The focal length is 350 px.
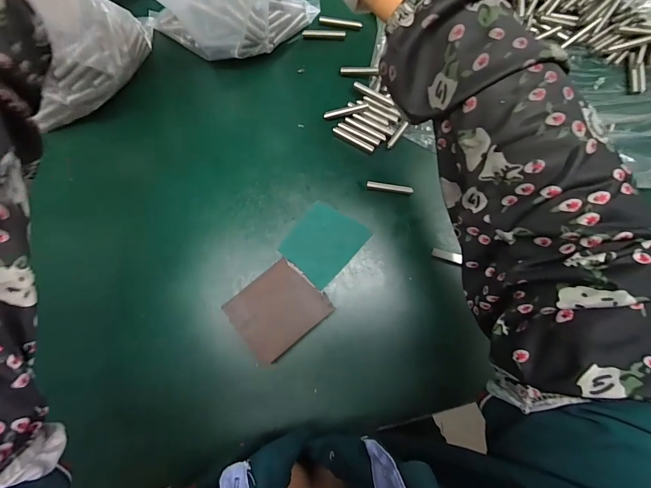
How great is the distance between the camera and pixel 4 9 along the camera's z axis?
0.532 ft

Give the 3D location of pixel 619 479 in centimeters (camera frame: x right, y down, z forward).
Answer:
(12.4, 9.9, 14.7)

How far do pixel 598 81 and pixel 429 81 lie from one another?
344 millimetres

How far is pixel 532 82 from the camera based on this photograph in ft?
0.588

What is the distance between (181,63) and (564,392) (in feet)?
1.529

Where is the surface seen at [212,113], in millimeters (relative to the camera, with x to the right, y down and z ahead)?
(-139, -160, 430)

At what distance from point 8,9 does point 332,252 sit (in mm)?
279

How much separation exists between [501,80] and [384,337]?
0.233 m

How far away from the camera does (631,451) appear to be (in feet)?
0.494

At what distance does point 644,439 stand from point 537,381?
43 millimetres

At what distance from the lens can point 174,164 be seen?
0.418 metres

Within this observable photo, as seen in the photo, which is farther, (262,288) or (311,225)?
(311,225)

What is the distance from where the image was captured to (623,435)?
15.3 centimetres

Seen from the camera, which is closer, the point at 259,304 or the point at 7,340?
the point at 7,340

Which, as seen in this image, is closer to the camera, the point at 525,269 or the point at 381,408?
the point at 525,269

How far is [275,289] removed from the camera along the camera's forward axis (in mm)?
329

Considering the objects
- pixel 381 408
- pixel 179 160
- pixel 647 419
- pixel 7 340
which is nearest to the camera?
pixel 647 419

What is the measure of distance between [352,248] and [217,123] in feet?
0.760

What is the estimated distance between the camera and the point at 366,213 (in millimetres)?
371

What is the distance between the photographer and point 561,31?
1.352 ft

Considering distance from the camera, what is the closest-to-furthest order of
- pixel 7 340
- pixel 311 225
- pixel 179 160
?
pixel 7 340
pixel 311 225
pixel 179 160

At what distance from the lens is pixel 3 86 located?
0.580ft

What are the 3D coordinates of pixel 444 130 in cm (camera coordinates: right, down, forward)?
(7.3, -6.9, 21.5)
